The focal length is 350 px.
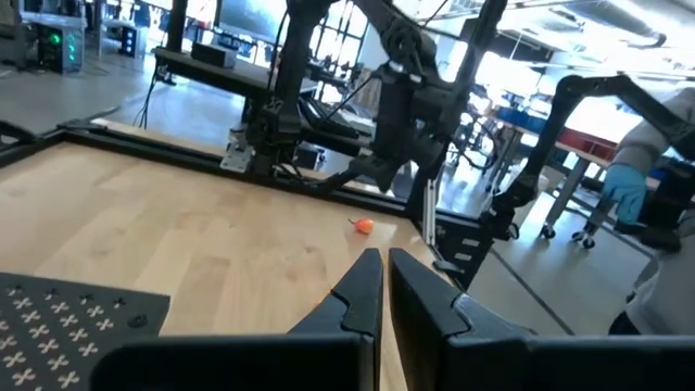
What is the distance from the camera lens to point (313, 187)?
77.3 cm

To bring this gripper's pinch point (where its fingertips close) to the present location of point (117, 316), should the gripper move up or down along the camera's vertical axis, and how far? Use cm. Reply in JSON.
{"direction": "down", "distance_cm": 4.2}

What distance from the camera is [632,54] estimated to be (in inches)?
174.98

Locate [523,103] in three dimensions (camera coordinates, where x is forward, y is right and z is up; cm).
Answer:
(483.5, 240.3, 132.0)

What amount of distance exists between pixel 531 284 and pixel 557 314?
1.148 ft

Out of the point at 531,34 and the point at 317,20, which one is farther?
the point at 531,34

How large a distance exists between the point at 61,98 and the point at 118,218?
12.507 feet

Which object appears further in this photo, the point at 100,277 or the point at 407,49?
the point at 407,49

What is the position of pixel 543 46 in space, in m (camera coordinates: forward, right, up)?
(4.614, 2.560, 2.026)

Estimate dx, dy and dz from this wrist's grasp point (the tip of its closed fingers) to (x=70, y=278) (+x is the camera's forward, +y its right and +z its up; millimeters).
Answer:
(260, -308, -65)

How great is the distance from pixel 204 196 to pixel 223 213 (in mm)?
65

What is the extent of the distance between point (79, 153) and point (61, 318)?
0.588m

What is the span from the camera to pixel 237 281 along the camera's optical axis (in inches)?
17.67

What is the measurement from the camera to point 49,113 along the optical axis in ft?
9.469

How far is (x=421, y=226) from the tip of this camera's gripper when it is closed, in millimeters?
715

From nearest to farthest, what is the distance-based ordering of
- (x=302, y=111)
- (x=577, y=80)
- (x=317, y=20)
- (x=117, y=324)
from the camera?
1. (x=117, y=324)
2. (x=317, y=20)
3. (x=577, y=80)
4. (x=302, y=111)

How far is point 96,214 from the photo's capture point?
48.2 cm

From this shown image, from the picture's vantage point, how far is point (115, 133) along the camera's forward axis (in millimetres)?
714

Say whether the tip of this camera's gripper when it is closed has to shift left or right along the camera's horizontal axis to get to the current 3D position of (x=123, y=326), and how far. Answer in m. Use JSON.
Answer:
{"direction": "left", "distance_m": 0.126}

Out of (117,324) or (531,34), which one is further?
(531,34)

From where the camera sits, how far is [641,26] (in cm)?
418.9

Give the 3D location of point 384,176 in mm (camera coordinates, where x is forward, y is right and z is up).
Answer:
(583, 57, 37)

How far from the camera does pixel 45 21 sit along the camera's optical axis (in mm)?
3882

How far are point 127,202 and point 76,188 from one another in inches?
2.96

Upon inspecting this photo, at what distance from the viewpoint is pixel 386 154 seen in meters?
0.580

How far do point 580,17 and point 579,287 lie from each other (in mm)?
3504

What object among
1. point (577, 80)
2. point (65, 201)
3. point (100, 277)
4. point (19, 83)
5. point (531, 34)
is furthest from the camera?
point (531, 34)
